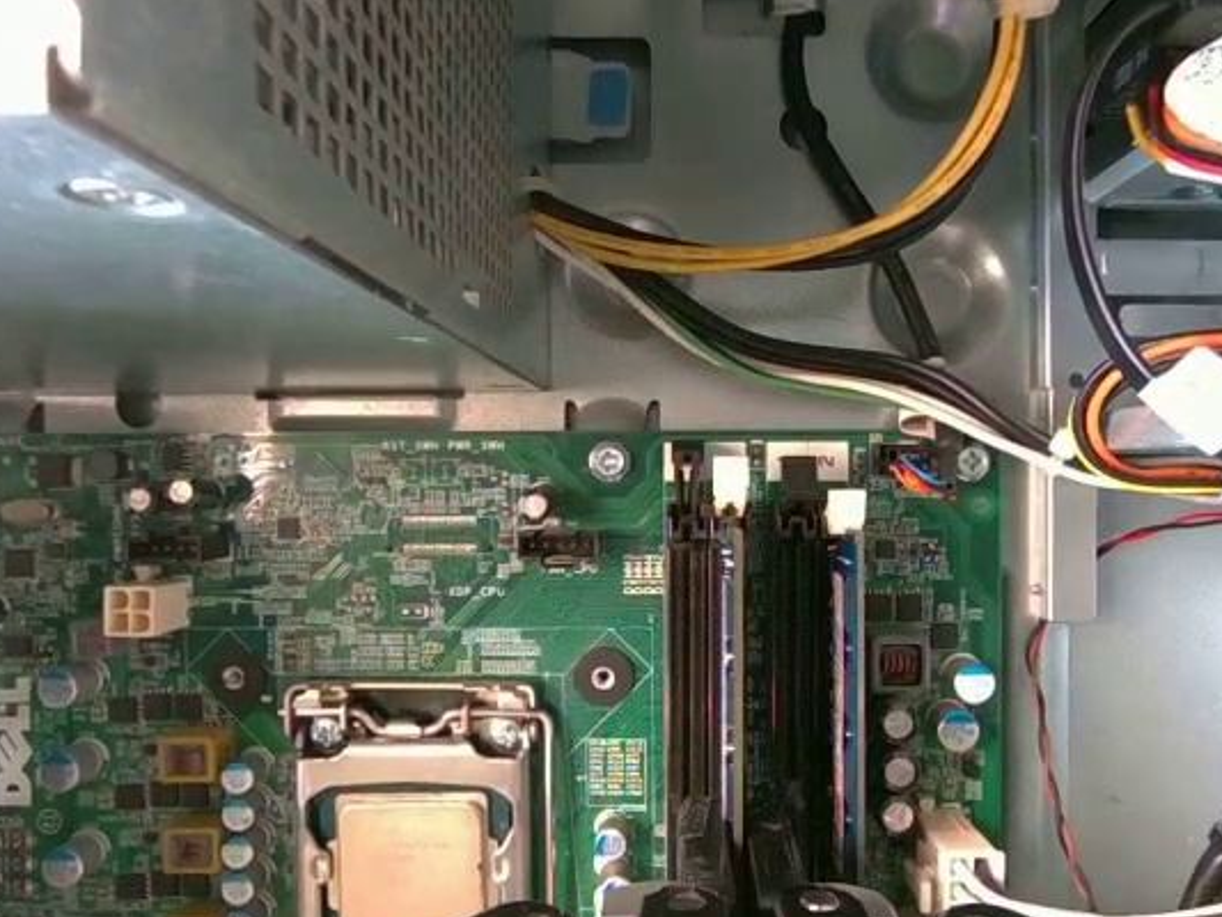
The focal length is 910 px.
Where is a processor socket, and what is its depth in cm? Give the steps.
Position in the image: (418, 860)
Opposite edges: (333, 873), (487, 873)
Span in pixels = 487 - 333 = 154 px
Actual span ≈ 3.0 cm
Distance from the camera = focal length × actual span / span in pixels = 910 × 3.0 / 154 = 17.7 cm
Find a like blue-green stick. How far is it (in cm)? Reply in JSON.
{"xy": [847, 679], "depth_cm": 16.5}
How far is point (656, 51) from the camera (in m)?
0.192
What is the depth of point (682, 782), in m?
0.170
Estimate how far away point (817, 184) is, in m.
0.192
